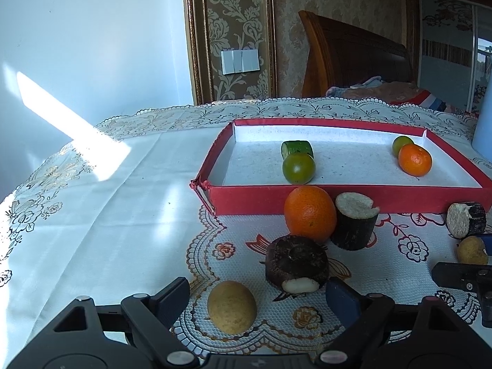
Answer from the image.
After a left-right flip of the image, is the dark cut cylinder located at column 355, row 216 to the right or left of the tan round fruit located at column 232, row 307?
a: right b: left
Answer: b
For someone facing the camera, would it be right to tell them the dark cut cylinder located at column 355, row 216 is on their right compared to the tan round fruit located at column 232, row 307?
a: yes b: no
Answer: b
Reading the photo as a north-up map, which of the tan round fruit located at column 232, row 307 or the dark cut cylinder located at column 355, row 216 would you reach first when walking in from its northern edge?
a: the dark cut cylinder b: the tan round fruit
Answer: a
